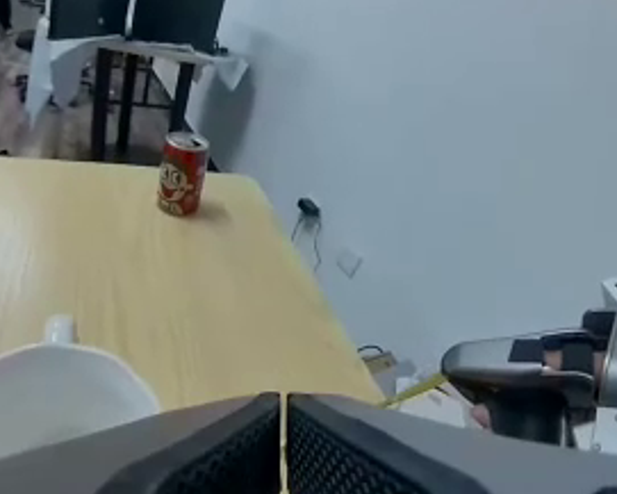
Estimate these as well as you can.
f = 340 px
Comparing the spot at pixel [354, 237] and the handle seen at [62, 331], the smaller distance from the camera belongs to the handle seen at [62, 331].
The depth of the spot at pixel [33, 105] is 118.1 cm.
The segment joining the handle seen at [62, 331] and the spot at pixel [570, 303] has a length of 82.1 cm.
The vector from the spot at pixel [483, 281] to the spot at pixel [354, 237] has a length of 44.3 cm.
